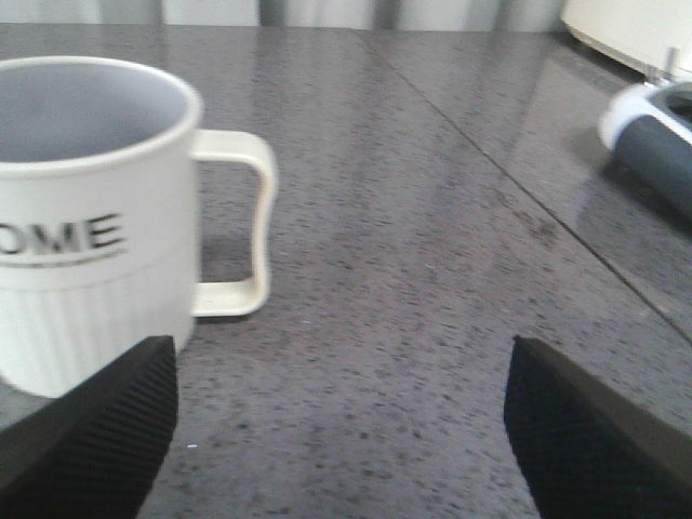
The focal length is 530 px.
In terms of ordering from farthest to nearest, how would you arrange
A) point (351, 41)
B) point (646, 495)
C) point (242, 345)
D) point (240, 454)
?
point (351, 41) > point (242, 345) > point (240, 454) > point (646, 495)

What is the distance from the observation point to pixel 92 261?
157 millimetres

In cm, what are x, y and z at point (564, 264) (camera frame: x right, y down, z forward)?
(11.9, 0.9, 28.6)

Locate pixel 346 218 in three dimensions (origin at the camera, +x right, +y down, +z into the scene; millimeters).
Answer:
(2, -16, 300)

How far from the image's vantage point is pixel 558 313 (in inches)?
10.02

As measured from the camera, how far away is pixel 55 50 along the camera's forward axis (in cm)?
45.5

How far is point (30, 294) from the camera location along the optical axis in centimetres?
15.9

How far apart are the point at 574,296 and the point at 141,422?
226mm

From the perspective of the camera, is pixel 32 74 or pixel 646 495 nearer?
pixel 646 495

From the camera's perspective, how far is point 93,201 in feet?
0.478

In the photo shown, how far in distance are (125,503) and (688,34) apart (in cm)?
60.0

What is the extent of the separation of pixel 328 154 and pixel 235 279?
14.1 cm

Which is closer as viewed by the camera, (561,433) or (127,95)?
(561,433)

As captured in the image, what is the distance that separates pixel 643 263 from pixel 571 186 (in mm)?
80

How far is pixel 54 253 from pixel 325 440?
108mm

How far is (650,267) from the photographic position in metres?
0.292

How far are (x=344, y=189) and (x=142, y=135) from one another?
0.144 meters

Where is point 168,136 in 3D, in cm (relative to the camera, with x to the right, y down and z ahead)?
(-5.0, -3.2, 15.4)

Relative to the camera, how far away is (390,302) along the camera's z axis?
249 mm

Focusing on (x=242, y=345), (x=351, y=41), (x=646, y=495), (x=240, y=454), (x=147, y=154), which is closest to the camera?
(x=646, y=495)

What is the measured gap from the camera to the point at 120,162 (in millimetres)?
144

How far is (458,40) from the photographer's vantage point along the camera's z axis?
609 millimetres

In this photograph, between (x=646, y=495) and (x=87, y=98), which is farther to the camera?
(x=87, y=98)
